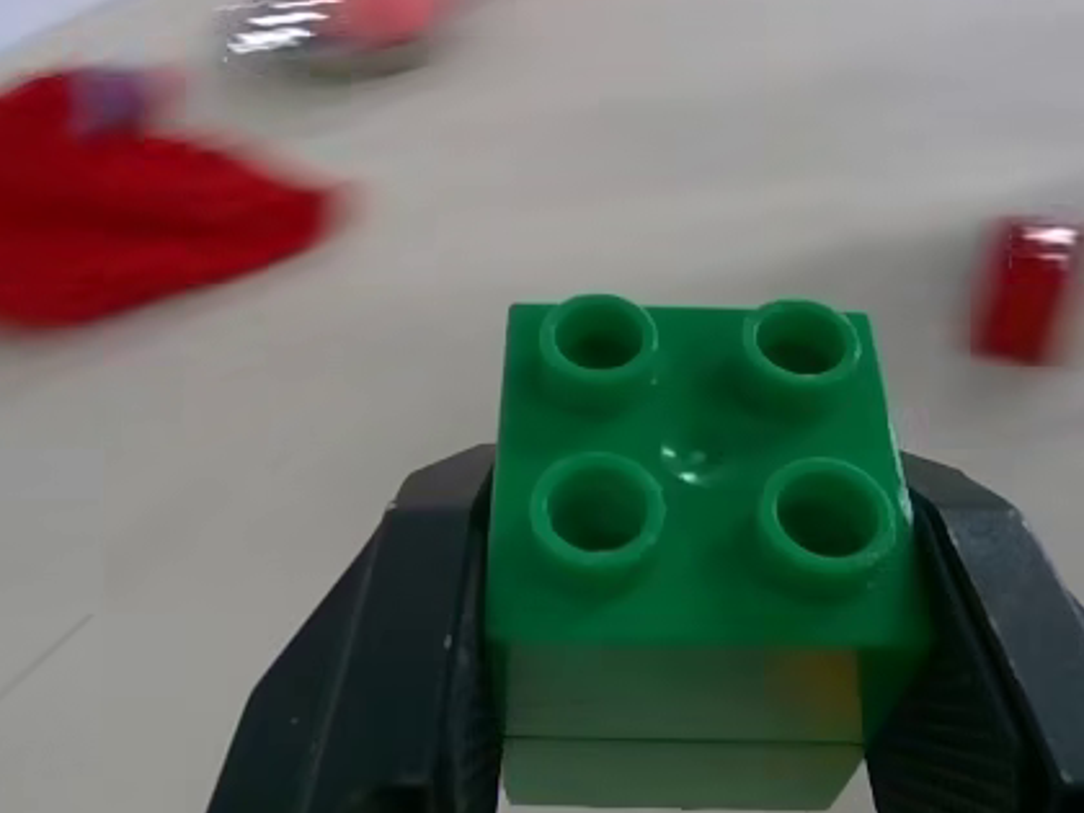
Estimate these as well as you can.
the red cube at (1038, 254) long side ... 46 millimetres
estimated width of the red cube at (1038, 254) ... 29 millimetres
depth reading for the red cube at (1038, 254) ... 326 millimetres
